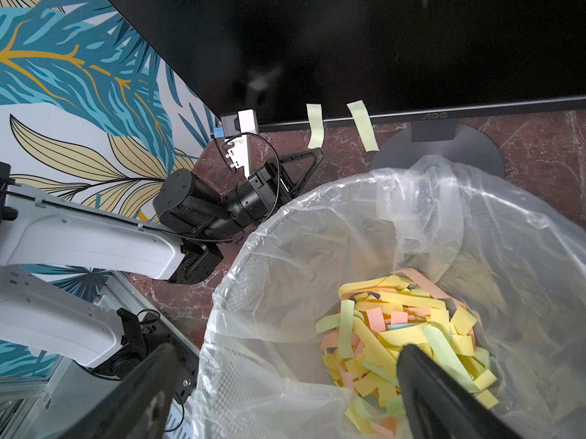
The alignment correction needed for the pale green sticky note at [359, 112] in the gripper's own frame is 85 millimetres to the right and 59 millimetres up.
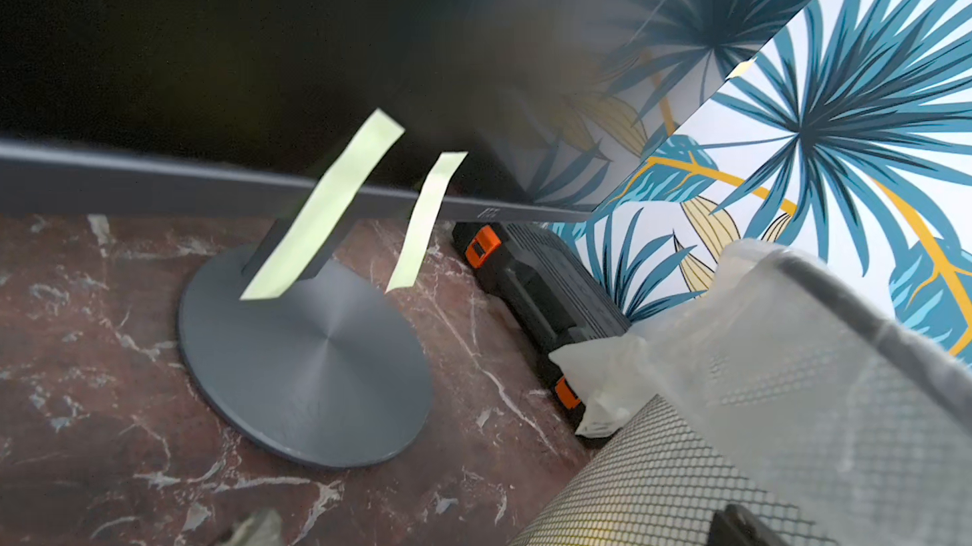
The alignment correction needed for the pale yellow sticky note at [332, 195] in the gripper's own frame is 55 millimetres to the left and 40 millimetres up.
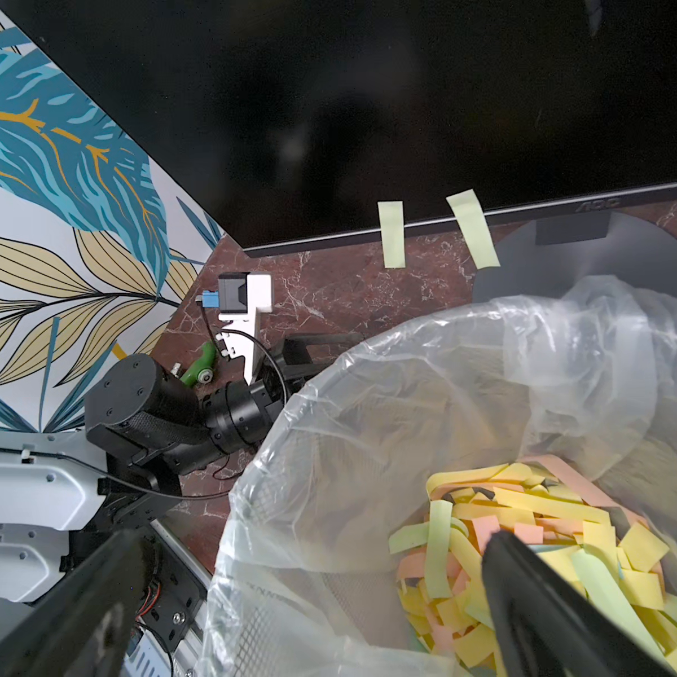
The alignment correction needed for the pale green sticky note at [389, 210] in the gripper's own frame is 61 millimetres to the right and 33 millimetres up.
